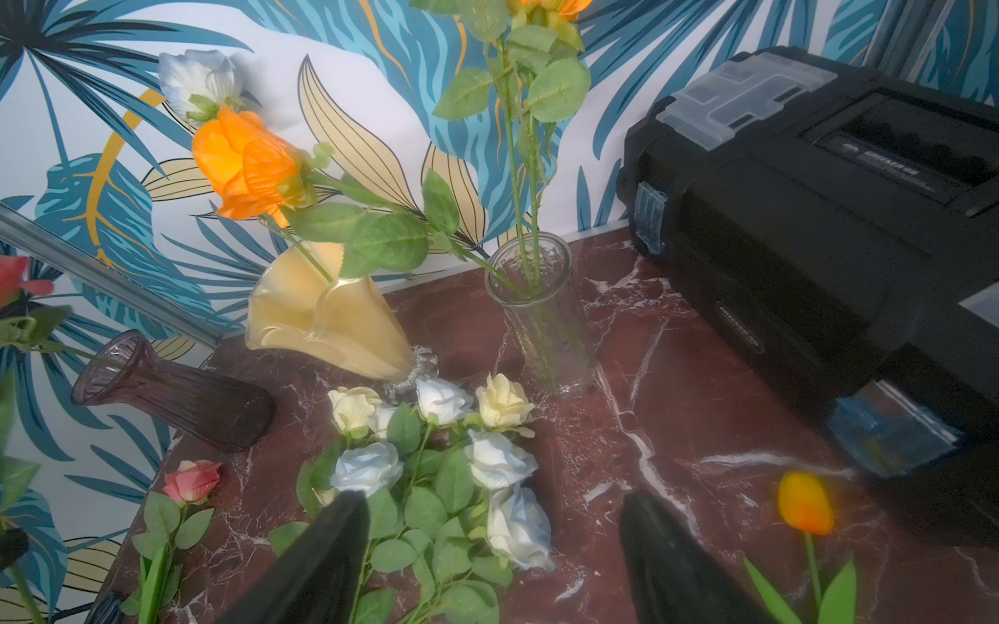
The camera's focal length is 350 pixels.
The smooth orange tulip at pixel (803, 501) lies ahead of the gripper tips, along the gripper axis, by 134 mm.
The left-right offset of the smooth orange tulip at pixel (803, 501) with respect to the end effector is 260 mm to the right.
